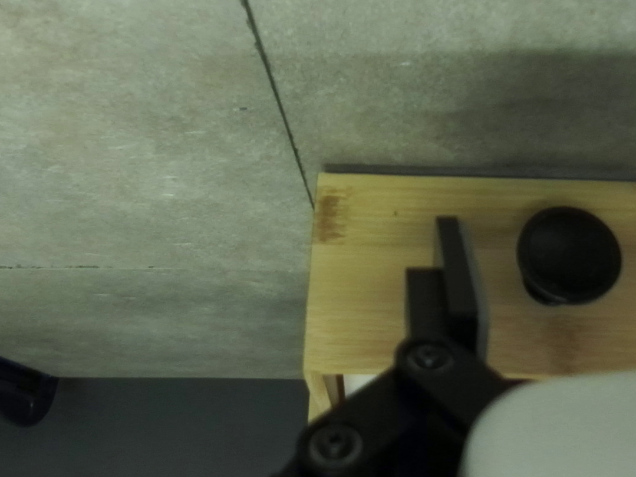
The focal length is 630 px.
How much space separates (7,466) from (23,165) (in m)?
0.52

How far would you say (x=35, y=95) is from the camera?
202 millimetres

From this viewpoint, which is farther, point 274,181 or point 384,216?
point 274,181

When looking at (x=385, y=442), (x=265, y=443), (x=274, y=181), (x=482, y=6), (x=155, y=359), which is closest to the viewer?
(x=385, y=442)

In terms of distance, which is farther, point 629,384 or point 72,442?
point 72,442

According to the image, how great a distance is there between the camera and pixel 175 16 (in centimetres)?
16.3

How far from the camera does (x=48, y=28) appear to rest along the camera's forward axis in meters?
0.17

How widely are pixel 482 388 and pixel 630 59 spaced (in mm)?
115

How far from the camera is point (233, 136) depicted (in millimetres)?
213

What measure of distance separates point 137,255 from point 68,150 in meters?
0.10

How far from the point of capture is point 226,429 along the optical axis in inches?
24.81

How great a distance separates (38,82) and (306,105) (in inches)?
3.10

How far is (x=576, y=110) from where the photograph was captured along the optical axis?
18.5 centimetres

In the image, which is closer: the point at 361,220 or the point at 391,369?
the point at 391,369

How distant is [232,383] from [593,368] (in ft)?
1.62

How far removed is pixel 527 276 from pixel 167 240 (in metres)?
0.18

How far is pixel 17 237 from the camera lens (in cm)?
31.2

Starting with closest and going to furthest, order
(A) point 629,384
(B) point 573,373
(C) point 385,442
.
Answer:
(A) point 629,384 → (C) point 385,442 → (B) point 573,373

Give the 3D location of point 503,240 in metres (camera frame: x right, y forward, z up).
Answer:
(0.062, 0.206, -0.001)

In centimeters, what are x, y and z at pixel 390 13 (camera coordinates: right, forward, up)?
(1.8, 15.5, 5.6)

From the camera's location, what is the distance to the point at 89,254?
0.33m

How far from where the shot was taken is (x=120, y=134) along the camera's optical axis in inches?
8.61

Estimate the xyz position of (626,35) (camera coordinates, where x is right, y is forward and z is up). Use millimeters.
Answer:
(80, 154, 53)
